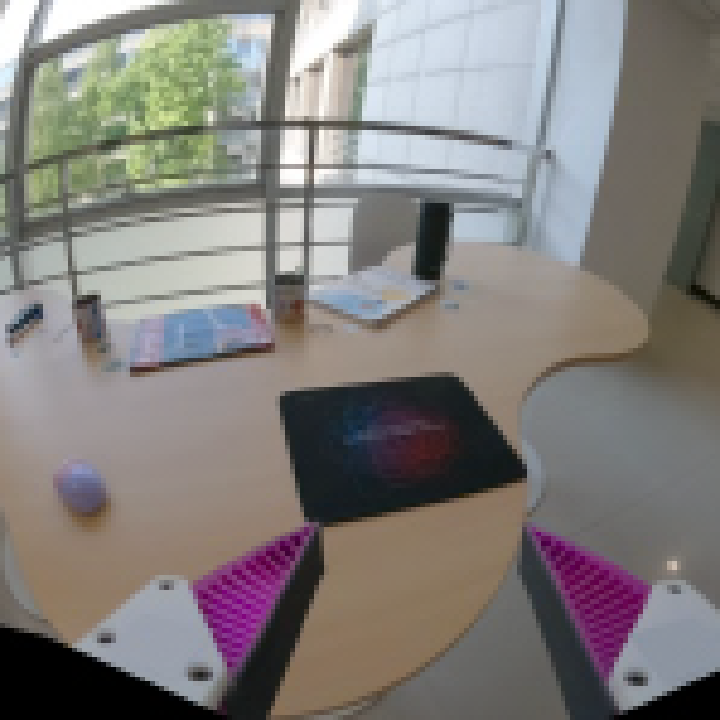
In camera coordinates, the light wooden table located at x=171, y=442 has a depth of 539 mm.
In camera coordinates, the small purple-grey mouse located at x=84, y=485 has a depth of 413 mm.
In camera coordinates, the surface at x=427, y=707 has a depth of 811 mm.
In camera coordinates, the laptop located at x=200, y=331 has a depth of 790 mm.
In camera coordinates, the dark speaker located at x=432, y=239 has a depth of 1035 mm.
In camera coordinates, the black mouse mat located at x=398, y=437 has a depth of 570 mm.
